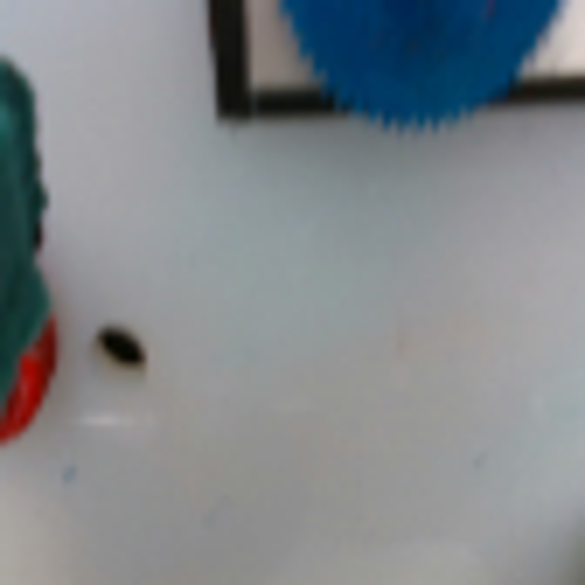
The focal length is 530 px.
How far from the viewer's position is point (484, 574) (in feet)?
1.142

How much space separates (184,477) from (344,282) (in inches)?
6.57

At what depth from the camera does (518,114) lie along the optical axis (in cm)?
26.4

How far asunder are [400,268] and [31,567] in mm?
369

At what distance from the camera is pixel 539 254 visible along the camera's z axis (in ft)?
0.938

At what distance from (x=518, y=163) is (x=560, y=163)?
0.082ft

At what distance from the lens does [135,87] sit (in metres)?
0.271

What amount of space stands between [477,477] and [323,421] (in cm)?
11.0

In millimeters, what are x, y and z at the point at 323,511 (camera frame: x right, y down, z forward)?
(19, 146, 333)

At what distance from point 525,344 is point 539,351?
0.034ft

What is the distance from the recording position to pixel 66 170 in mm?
287

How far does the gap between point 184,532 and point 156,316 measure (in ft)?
0.525

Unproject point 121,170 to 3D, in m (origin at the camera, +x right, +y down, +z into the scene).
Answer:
(-0.098, -0.069, 0.285)

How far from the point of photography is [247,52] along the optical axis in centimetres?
25.2

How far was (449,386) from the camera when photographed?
304mm

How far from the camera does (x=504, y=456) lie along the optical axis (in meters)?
0.317

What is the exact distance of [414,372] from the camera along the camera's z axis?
30.4 centimetres

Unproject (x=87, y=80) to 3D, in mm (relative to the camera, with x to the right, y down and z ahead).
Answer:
(-118, -120, 272)
